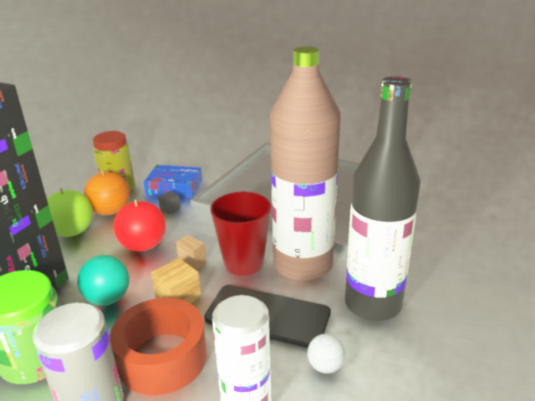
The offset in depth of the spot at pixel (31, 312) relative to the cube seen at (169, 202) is -33 centimetres.
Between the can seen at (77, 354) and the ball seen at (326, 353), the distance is 26 centimetres.
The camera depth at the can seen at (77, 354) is 49 centimetres.
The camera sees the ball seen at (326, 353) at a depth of 58 centimetres.
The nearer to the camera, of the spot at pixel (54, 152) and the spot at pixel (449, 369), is the spot at pixel (449, 369).
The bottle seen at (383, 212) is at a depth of 59 centimetres.
